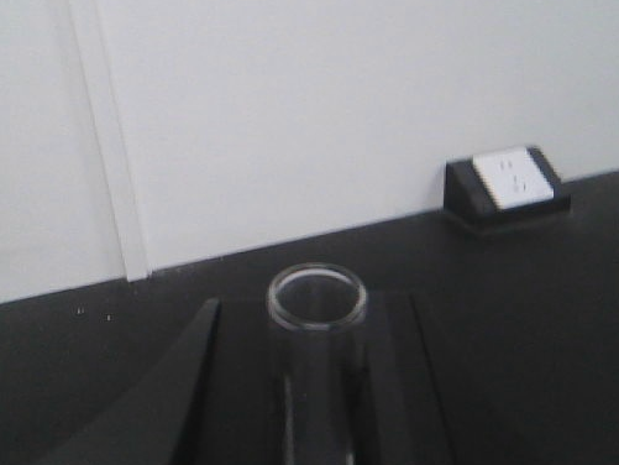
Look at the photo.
Are the camera and pixel (37, 246) separated by more than 300mm?
=> Yes.
Report the depth value at pixel (507, 90). A rough figure will do.
=> 836mm.
distance from camera to pixel (227, 182)? A rough figure will do.
=> 757mm.
From the camera, how far is pixel (315, 259)? A rough figure will do.
=> 773mm.
Measure the straight-line distance from pixel (507, 90) to pixel (413, 90). A rough figure will do.
=> 146mm.
Looking at this photo, what's the depth of pixel (428, 221)? A rough figure will do.
=> 841mm.
